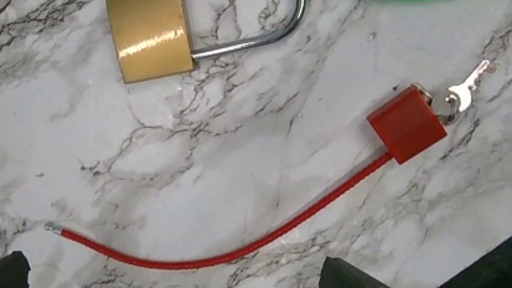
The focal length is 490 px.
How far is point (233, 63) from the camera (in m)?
0.298
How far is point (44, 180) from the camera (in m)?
0.345
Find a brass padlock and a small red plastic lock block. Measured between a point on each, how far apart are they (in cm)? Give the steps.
Brass padlock: at (150, 35), depth ≈ 28.4 cm
Small red plastic lock block: at (407, 124), depth ≈ 27.1 cm
Difference across the image ≈ 15.5 cm
Depth difference = 28.4 - 27.1 = 1.3 cm
Distance = √(difference across the image² + depth difference²) = √(15.5² + 1.3²) = 15.6 cm
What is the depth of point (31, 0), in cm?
30.8
